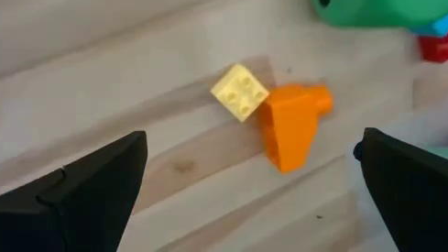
Which way along the image's horizontal axis does the small pale yellow square block at pixel (239, 92) need to go to meet the blue block at pixel (437, 28)? Pick left or right.
A: right B: left
Answer: A
quick one: in the image, would the blue block at pixel (437, 28) go down or up to get to the chunky orange plastic block at pixel (294, 105)?
A: up B: down
Answer: B
The chunky orange plastic block at pixel (294, 105) stays put; if you carried the blue block at pixel (437, 28) there, would you move it right or left across the image?
A: left B: right
Answer: A
can you tell me if the small pale yellow square block at pixel (239, 92) is down or up from the blue block at pixel (437, 28) in the picture?
A: down B: up
Answer: A
